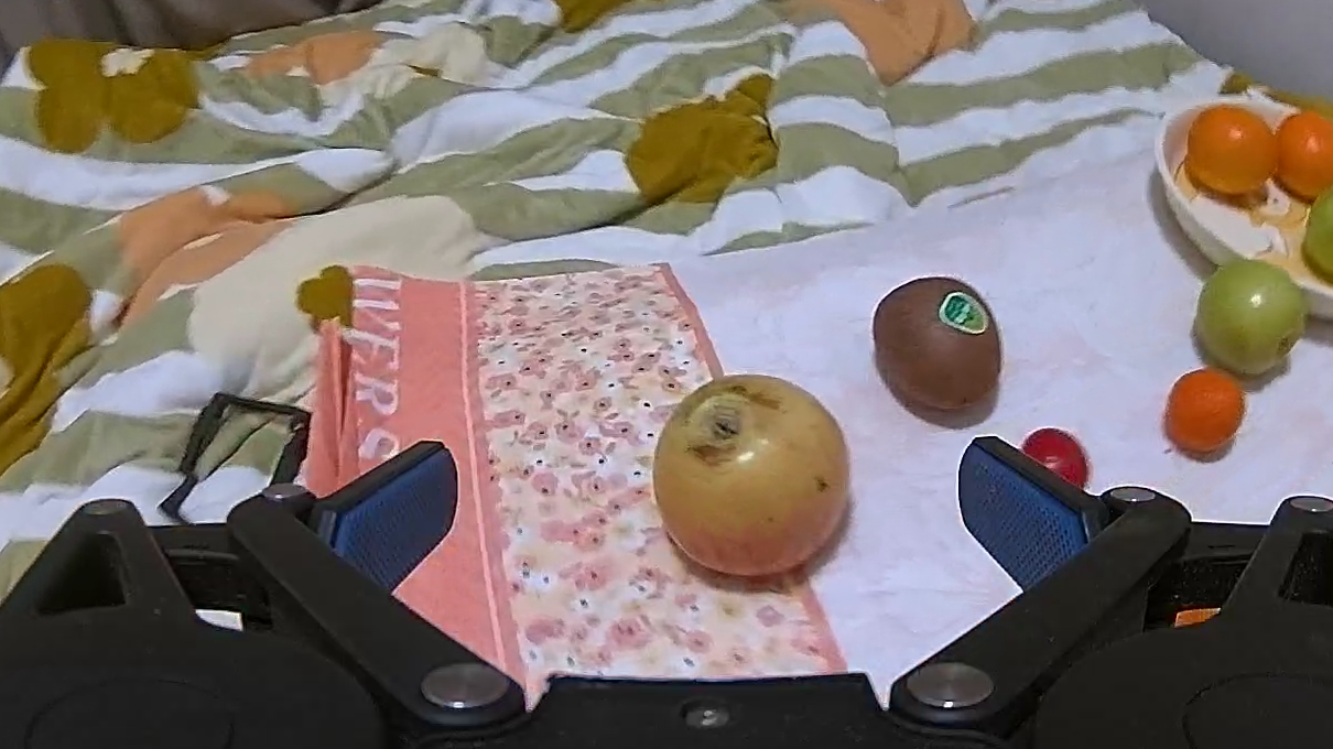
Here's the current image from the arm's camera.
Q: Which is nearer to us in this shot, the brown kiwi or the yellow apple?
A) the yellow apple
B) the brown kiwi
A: A
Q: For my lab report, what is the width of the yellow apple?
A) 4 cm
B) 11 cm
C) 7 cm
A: C
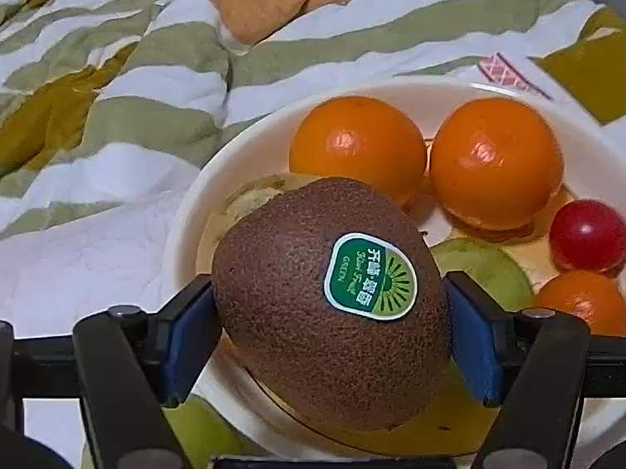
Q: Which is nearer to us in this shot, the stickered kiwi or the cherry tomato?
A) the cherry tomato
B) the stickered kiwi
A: B
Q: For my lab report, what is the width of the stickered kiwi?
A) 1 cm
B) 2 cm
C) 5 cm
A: C
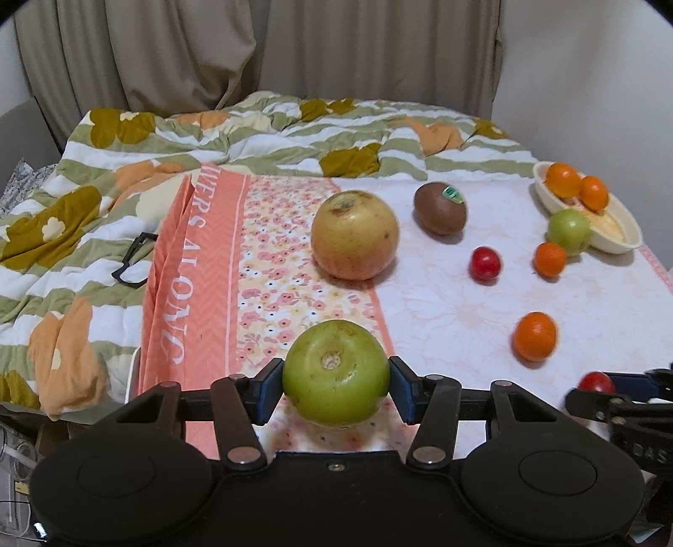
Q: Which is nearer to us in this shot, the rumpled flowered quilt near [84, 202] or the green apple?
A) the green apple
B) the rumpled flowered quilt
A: A
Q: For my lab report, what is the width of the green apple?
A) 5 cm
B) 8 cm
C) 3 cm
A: A
